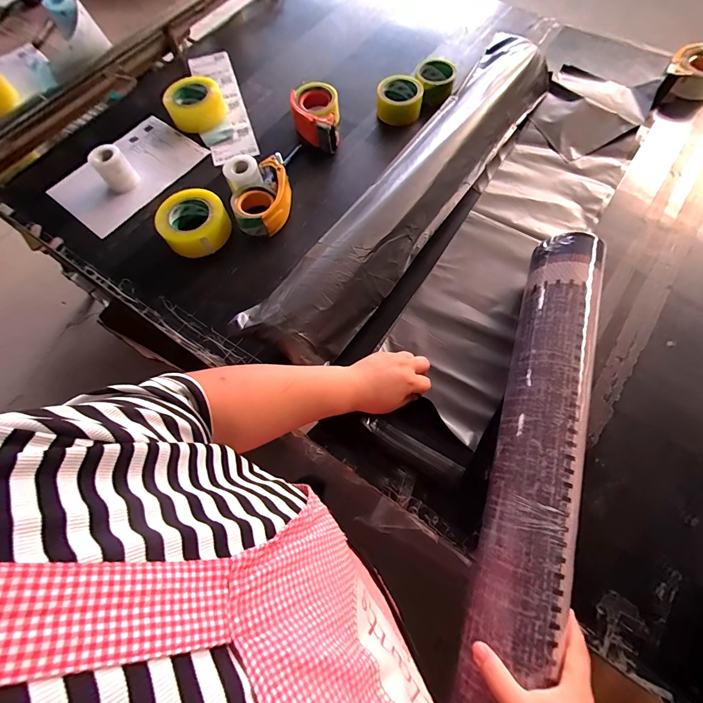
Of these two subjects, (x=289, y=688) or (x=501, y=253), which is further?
(x=501, y=253)

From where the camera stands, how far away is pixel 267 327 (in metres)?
0.500

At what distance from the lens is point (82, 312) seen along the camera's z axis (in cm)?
157.0

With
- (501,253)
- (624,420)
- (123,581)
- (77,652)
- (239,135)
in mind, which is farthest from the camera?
(239,135)

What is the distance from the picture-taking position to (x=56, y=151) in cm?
84.4

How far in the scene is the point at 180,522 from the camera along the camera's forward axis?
0.210 metres

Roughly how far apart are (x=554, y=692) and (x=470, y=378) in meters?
0.358

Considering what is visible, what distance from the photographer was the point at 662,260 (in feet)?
2.008

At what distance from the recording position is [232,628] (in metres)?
0.185

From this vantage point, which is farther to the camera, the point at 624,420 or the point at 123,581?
the point at 624,420

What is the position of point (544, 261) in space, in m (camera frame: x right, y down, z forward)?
(0.286, -0.133, 0.522)

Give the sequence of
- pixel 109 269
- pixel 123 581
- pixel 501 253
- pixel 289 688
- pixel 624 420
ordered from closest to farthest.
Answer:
pixel 123 581
pixel 289 688
pixel 624 420
pixel 501 253
pixel 109 269

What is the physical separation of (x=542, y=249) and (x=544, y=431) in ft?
0.916

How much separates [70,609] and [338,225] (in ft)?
1.793

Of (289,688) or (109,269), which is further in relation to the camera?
(109,269)

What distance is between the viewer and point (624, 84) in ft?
2.563

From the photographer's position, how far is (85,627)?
0.479 ft

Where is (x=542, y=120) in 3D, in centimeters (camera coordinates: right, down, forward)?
(39.7, -47.9, 73.1)

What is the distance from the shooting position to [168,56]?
96.6 centimetres

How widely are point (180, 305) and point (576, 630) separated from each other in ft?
2.333

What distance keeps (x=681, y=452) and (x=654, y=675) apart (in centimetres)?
27.2

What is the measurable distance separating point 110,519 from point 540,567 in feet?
1.325

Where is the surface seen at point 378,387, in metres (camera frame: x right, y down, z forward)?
(0.035, 0.047, 0.459)
